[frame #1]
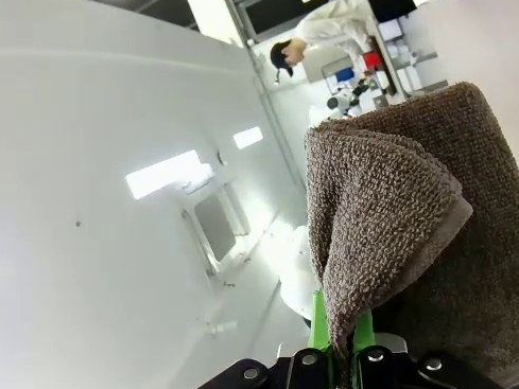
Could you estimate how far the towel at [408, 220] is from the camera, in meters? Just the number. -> 0.10
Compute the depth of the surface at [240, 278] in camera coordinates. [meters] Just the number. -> 3.26
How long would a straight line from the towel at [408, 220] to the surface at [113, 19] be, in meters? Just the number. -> 3.33
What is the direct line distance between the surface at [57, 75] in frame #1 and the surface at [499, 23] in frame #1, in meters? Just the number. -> 2.32
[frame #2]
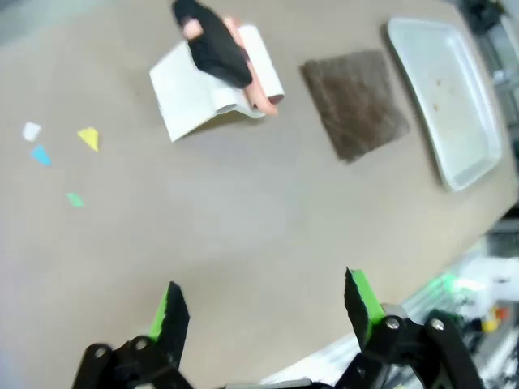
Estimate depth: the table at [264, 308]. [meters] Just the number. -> 0.38
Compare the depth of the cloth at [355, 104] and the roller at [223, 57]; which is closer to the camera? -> roller
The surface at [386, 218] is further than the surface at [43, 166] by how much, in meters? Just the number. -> 0.16
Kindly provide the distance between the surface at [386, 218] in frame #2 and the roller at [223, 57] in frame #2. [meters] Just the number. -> 0.35
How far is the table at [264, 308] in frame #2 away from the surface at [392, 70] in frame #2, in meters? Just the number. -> 0.46
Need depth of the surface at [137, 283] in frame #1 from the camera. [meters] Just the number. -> 2.16
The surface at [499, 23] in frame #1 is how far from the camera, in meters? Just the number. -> 0.44
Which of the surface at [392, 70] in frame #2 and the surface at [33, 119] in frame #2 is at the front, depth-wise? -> surface at [33, 119] in frame #2
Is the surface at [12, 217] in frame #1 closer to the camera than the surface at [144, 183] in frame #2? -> No
